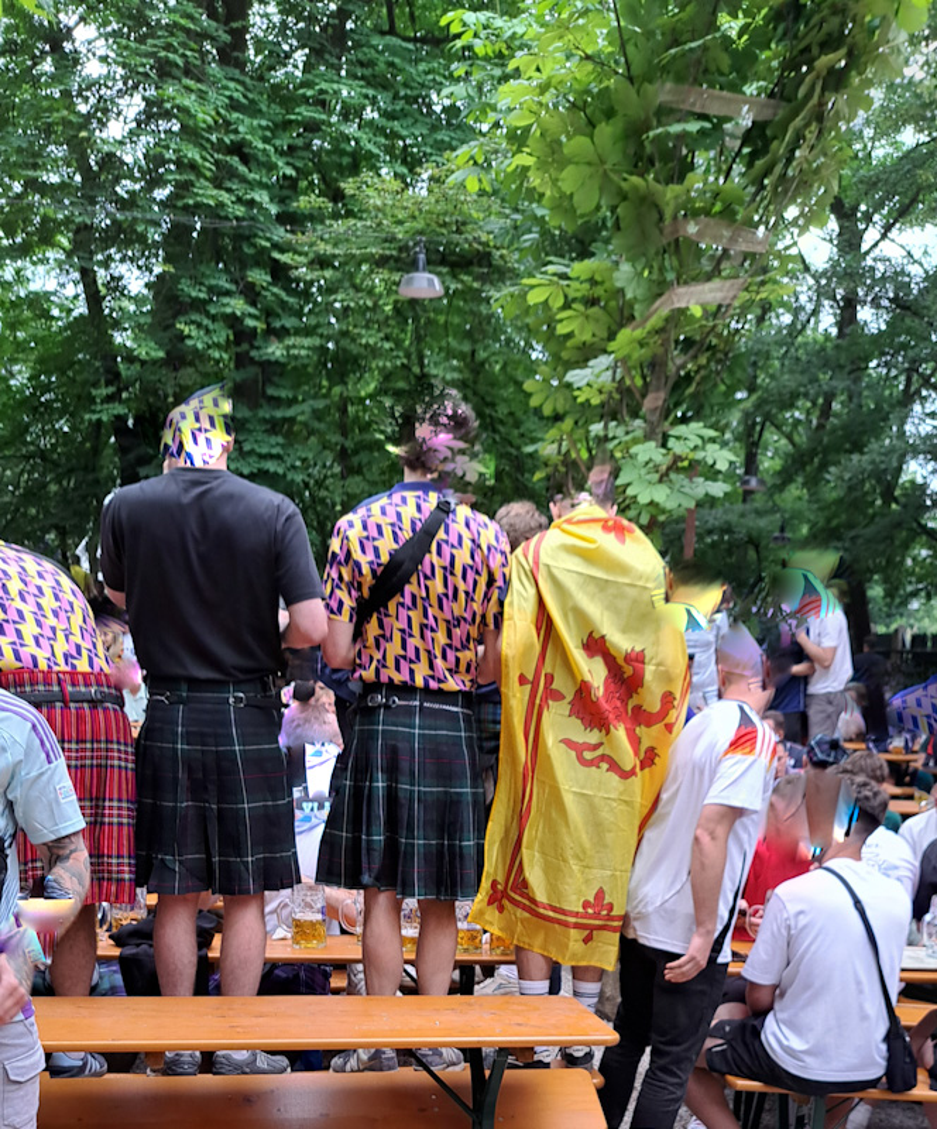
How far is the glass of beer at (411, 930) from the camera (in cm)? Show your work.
Edges: (410, 898), (410, 962)
Actual span: about 22.1 cm
Apparent span = 962 - 898 = 64 px
Focal length: about 1220 px
Depth = focal length * actual span / apparent span = 1220 * 22.1 / 64 = 421.3 cm
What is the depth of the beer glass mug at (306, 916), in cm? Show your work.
Edges: (309, 883), (308, 948)
Actual span: about 21.0 cm
Apparent span = sqrt((309 - 308)^2 + (948 - 883)^2) = 65 px
Depth = focal length * actual span / apparent span = 1220 * 21.0 / 65 = 394.2 cm
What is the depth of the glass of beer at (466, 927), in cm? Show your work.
Edges: (468, 901), (470, 954)
Actual span: about 18.1 cm
Apparent span = sqrt((470 - 468)^2 + (954 - 901)^2) = 53 px
Depth = focal length * actual span / apparent span = 1220 * 18.1 / 53 = 416.6 cm
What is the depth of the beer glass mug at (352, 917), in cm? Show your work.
Edges: (360, 891), (357, 942)
Actual span: about 18.4 cm
Apparent span = sqrt((360 - 357)^2 + (942 - 891)^2) = 51 px
Depth = focal length * actual span / apparent span = 1220 * 18.4 / 51 = 440.2 cm
